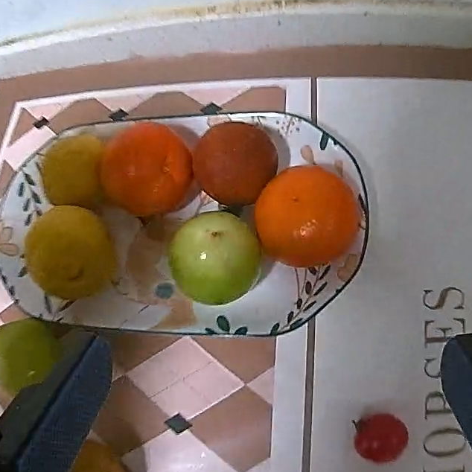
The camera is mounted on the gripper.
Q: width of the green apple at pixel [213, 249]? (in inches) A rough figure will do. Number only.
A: 2
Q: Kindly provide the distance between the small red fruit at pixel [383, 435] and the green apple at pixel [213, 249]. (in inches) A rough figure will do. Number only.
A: 6
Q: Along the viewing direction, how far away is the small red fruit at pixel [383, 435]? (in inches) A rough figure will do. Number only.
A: 9
